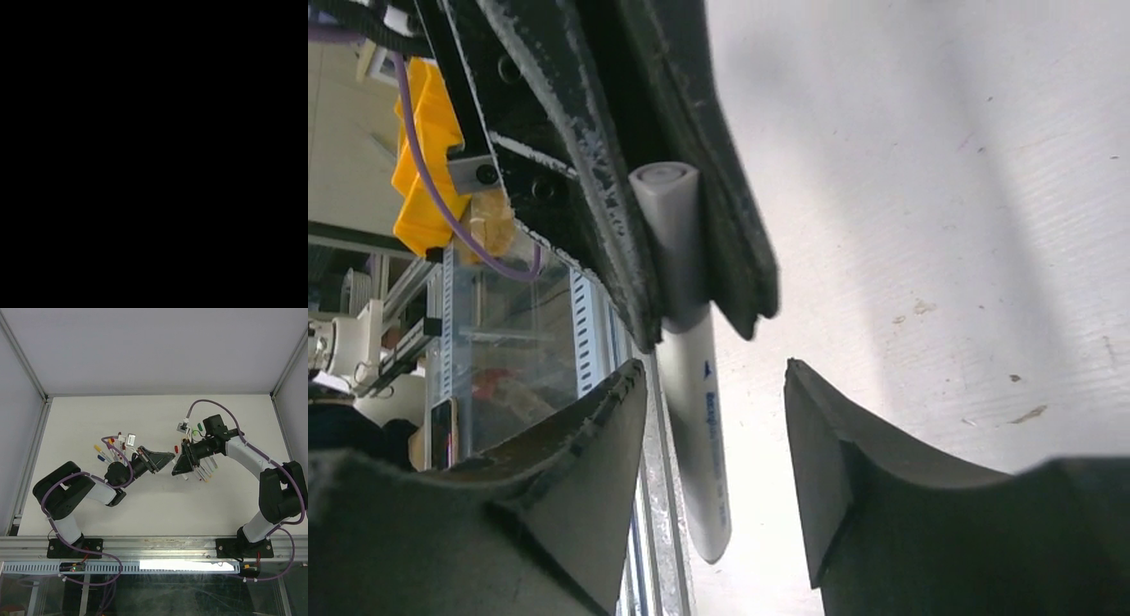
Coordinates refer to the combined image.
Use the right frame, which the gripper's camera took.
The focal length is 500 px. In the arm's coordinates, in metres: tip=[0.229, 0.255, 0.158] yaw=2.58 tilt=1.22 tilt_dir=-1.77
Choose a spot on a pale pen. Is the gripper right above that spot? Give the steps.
Pale pen: at (691, 372)
Going straight down, the gripper lands at: (914, 385)
Error right in the picture ~ 0.027 m, after correcting for the viewing angle (in raw pixels, the point is left of the landing spot)
Error up in the picture ~ -0.004 m
Picture right, in the arm's axes = (cos(yaw), sin(yaw)) = (cos(2.58), sin(2.58)) = (-0.846, 0.533)
Picture up, in the arm's axes = (-sin(yaw), cos(yaw)) = (-0.533, -0.846)
Move = error right * picture right + error up * picture up = 0.027 * (-0.846, 0.533) + (-0.004) * (-0.533, -0.846) = (-0.021, 0.018) m
Target = tip + move = (0.229, 0.255) + (-0.021, 0.018) = (0.208, 0.273) m
Length of the move = sqrt((-0.021)**2 + 0.018**2) = 0.028 m
Lined up (within 0.02 m)? 0.028 >= 0.02, so no
